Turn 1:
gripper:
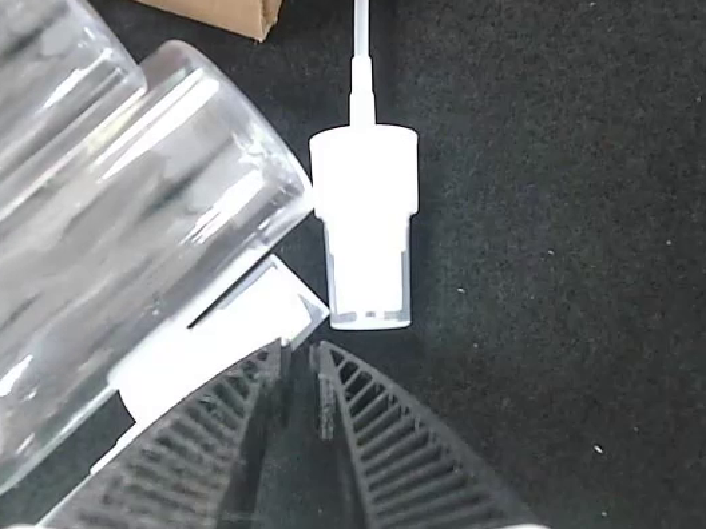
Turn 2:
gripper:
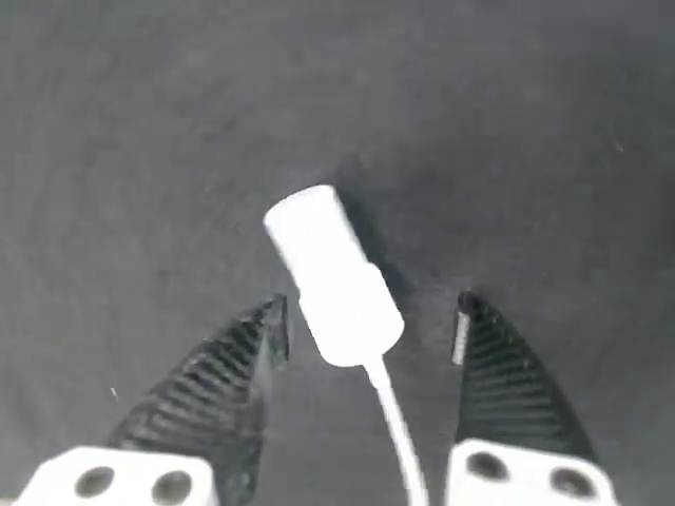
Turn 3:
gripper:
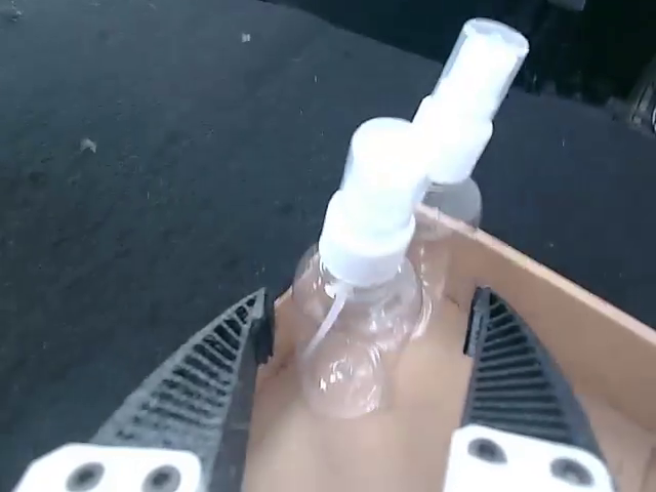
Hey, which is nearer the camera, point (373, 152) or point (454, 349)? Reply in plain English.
Should be point (373, 152).
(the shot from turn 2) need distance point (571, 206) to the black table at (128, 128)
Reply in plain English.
It comes to 108 millimeters.
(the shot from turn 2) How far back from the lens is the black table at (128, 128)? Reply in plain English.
Somewhere near 117 millimeters.
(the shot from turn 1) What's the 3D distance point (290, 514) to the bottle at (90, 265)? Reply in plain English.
I'd say 71 millimeters.
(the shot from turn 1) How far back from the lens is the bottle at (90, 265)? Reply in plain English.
The camera is 131 millimeters from the bottle at (90, 265).
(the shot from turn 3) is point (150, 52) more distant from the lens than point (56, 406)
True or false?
true
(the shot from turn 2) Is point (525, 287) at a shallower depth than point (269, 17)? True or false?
false
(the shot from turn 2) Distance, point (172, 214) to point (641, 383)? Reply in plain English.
About 141 millimeters.
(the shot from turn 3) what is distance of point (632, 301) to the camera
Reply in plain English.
Its depth is about 237 millimeters.
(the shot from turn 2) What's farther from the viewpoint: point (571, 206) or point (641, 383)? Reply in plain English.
I think point (641, 383).
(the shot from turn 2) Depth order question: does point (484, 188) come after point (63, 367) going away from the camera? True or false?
false
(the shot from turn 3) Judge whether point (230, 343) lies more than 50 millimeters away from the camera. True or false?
true
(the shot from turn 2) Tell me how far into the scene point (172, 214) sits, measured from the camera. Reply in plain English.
127 millimeters or so.
